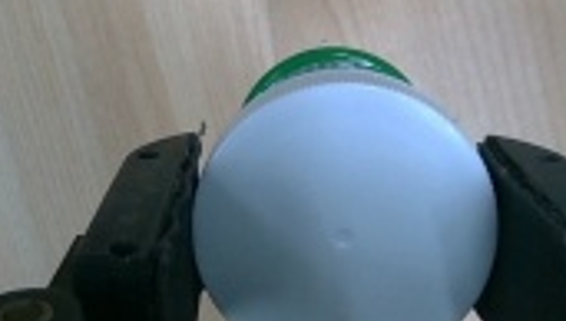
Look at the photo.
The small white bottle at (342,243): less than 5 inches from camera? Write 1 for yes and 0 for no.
1

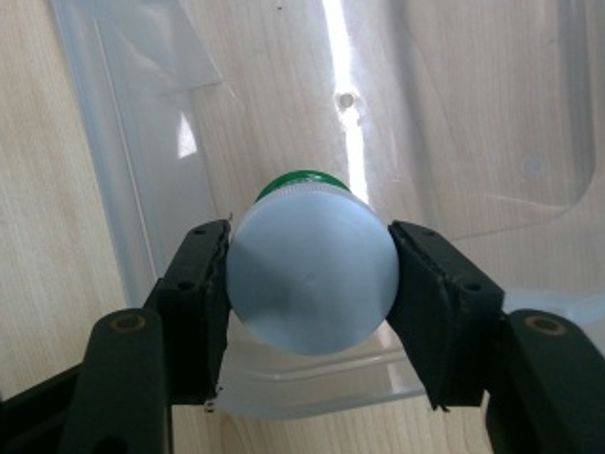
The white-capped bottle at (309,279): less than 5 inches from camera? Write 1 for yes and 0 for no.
1

